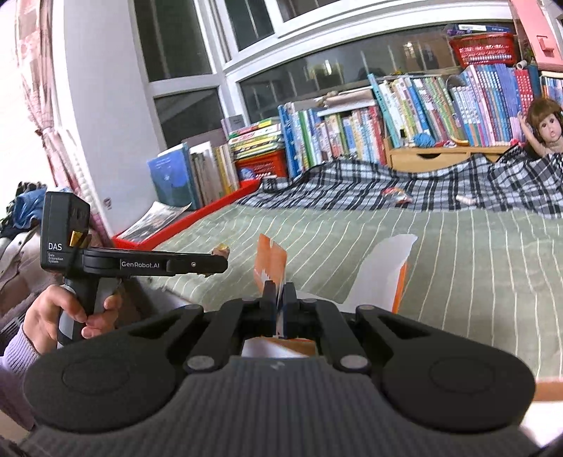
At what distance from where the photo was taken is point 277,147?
0.885 meters

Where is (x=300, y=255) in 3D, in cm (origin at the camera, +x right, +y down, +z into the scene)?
(3.8, 5.4, 45.8)

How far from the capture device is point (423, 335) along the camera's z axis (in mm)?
63

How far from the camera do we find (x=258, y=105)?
1.221 m

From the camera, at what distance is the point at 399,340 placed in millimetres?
60

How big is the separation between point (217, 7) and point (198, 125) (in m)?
0.694

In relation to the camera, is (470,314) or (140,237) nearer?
(470,314)

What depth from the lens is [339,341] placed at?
0.212 ft

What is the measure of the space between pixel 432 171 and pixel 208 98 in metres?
1.010

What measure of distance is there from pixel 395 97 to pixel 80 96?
41.12 inches

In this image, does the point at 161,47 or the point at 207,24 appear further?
the point at 207,24

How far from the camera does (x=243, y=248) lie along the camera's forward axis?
0.546m

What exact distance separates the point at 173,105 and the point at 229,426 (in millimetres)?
1174

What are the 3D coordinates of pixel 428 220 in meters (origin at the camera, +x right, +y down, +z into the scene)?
(0.274, -0.007, 0.426)

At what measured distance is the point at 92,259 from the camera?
0.182m

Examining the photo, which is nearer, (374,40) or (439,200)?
(439,200)

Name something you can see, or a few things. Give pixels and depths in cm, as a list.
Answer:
- red bed rail [190, 221]: 73.2 cm

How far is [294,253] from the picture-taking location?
0.471 meters
